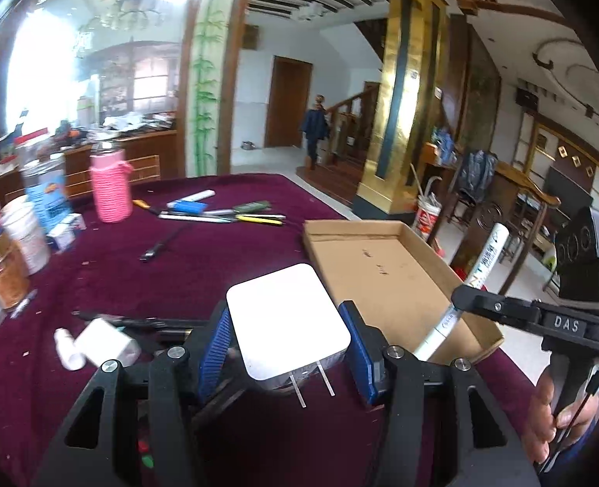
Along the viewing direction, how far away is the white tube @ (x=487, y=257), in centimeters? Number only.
14

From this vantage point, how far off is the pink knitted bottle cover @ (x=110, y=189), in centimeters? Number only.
34

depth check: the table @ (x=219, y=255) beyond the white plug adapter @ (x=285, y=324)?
Yes

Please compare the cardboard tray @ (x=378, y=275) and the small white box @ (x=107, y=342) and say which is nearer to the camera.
small white box

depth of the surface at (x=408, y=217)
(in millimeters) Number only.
2232

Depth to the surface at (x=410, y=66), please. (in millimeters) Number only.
1439

